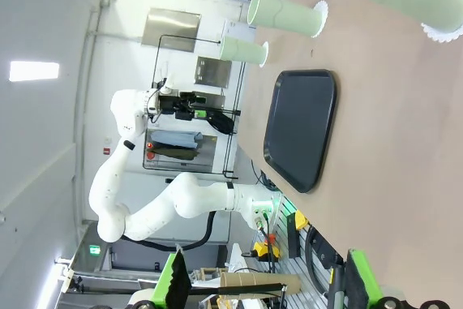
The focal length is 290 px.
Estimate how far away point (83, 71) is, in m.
3.389
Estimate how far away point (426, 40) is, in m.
0.323
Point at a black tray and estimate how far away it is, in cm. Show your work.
Position in the image: (304, 93)
Opposite edges: (288, 181), (309, 70)
Apparent span = sqrt((309 - 288)^2 + (181 - 70)^2) = 113 px
Physical span: about 26.5 cm
Depth = focal length * physical span / apparent span = 290 * 26.5 / 113 = 68.0 cm
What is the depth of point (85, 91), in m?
3.576
